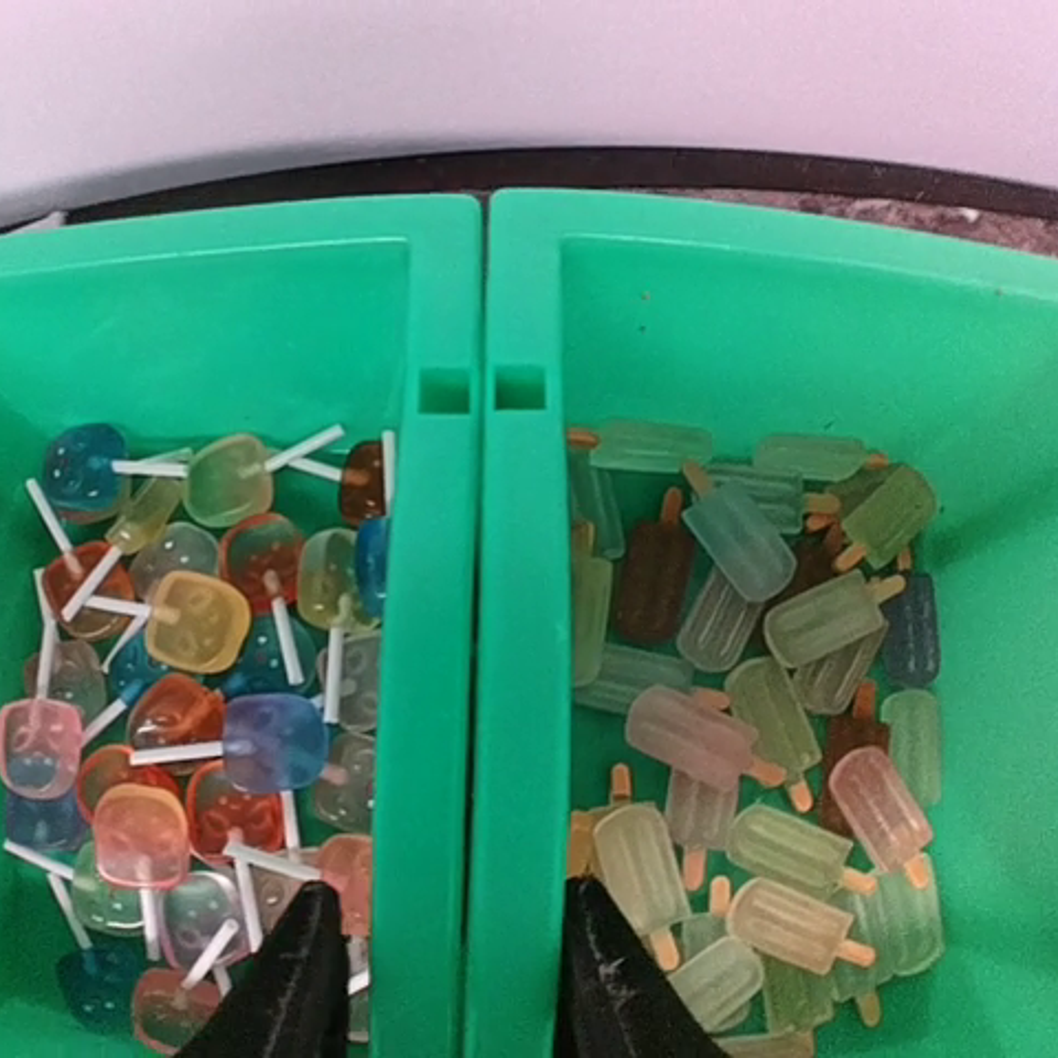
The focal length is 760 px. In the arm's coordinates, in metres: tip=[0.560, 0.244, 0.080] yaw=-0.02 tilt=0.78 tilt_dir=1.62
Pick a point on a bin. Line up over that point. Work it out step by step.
Bin: at (986, 364)
Going straight down, the gripper lands at: (447, 914)
Offset right in the image: about 0.102 m
Offset up in the image: about 0.086 m
Image right, in the arm's axes = (cos(yaw), sin(yaw)) = (cos(-0.02), sin(-0.02)) = (1.000, -0.020)
Image up, in the arm's axes = (-sin(yaw), cos(yaw)) = (0.020, 1.000)
Move = offset right * image right + offset up * image up = 0.102 * (1.000, -0.020) + 0.086 * (0.020, 1.000) = (0.104, 0.084) m
Goal = tip + move = (0.560, 0.244) + (0.104, 0.084) = (0.664, 0.328) m
Distance to move = sqrt(0.104^2 + 0.084^2) = 0.134 m
Lined up before moving (within 0.02 m)? 0.134 >= 0.02, so no
